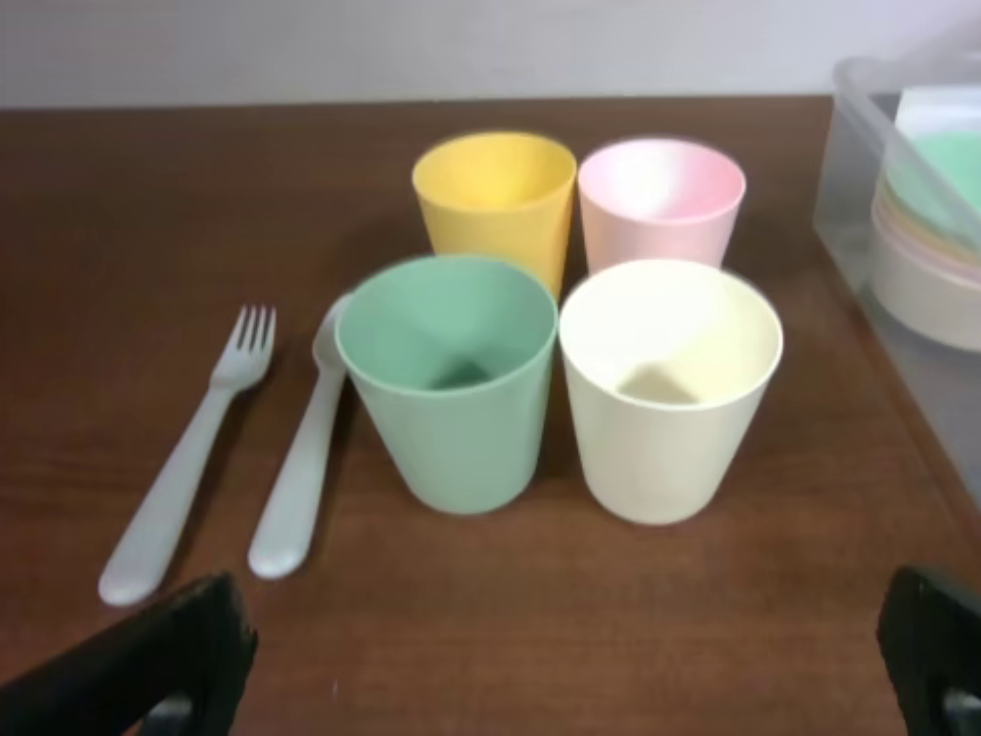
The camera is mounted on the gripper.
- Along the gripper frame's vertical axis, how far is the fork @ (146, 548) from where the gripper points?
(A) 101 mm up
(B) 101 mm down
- (B)
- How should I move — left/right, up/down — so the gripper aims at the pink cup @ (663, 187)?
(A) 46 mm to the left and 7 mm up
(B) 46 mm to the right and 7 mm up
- (B)
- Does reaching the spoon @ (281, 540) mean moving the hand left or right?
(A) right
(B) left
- (B)
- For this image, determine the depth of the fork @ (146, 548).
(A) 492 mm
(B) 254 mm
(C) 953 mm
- (B)
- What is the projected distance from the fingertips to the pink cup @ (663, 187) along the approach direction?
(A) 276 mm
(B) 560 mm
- (A)
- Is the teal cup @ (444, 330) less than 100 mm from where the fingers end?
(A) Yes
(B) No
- (B)
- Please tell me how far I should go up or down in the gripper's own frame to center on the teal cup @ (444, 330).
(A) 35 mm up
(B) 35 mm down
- (B)
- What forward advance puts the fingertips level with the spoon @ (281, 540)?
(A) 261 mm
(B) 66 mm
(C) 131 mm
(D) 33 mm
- (C)
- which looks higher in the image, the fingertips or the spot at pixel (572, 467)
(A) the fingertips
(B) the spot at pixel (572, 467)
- (B)
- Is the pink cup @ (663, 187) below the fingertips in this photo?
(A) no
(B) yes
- (A)
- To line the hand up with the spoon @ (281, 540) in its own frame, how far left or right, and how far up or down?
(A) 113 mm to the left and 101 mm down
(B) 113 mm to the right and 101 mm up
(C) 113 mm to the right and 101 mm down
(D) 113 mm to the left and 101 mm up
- (A)
